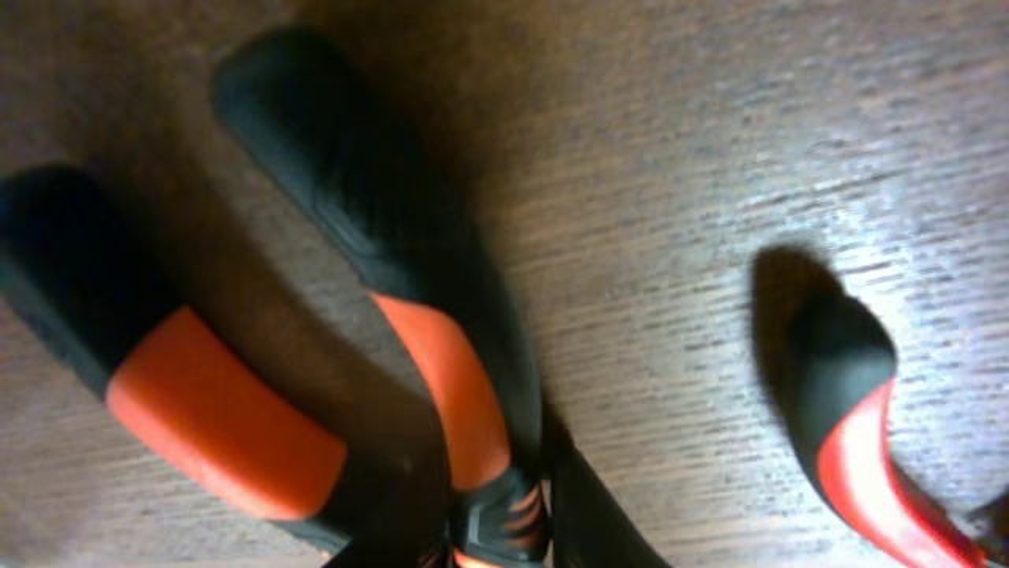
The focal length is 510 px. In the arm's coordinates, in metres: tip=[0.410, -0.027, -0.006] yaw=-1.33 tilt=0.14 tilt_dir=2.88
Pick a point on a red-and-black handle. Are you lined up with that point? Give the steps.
Red-and-black handle: pixel (842, 349)
Going straight down, the gripper lands at: (499, 470)
Offset right in the image ≈ 0.044 m
Offset up in the image ≈ 0.039 m
Image right, in the arm's axes = (cos(yaw), sin(yaw)) = (cos(-1.33), sin(-1.33)) = (0.238, -0.971)
Image up, in the arm's axes = (-sin(yaw), cos(yaw)) = (0.971, 0.238)
Move = offset right × image right + offset up × image up = 0.044 × (0.238, -0.971) + 0.039 × (0.971, 0.238) = (0.048, -0.033) m
New position = tip + move = (0.410, -0.027) + (0.048, -0.033) = (0.458, -0.060) m
Length of the move = √(0.048² + (-0.033)²) = 0.058 m
Lined up (within 0.02 m)? 0.058 ≥ 0.02, so no
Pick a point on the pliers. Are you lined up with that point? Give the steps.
Pliers: pixel (96, 300)
Going straight down, the gripper lands at: (499, 470)
Offset right in the image ≈ -0.056 m
Offset up in the image ≈ 0.041 m
Image right, in the arm's axes = (cos(yaw), sin(yaw)) = (cos(-1.33), sin(-1.33)) = (0.238, -0.971)
Image up, in the arm's axes = (-sin(yaw), cos(yaw)) = (0.971, 0.238)
Move = offset right × image right + offset up × image up = -0.056 × (0.238, -0.971) + 0.041 × (0.971, 0.238) = (0.026, 0.064) m
New position = tip + move = (0.410, -0.027) + (0.026, 0.064) = (0.436, 0.037) m
Length of the move = √(0.026² + 0.064²) = 0.069 m
Lined up (within 0.02 m)? 0.069 ≥ 0.02, so no
